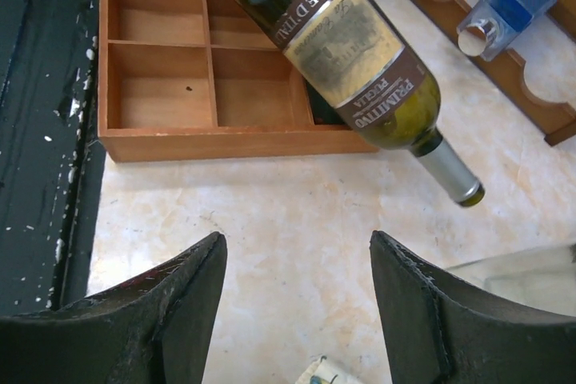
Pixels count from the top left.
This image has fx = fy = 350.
**Were the two exactly the same model, which would appear bigger in this gripper's view, the dark green labelled bottle at (336, 36) or the blue bottle at (498, 19)?**
the dark green labelled bottle

**Suppose the robot spins its wrist half a turn around the camera's viewing axis. Would the dark green labelled bottle at (336, 36) then appear right or left of the blue bottle at (498, 19)?**
right

**If the image were rotated 90 degrees clockwise, would the blue bottle at (498, 19) be above or below the dark green labelled bottle at (336, 36)?**
below

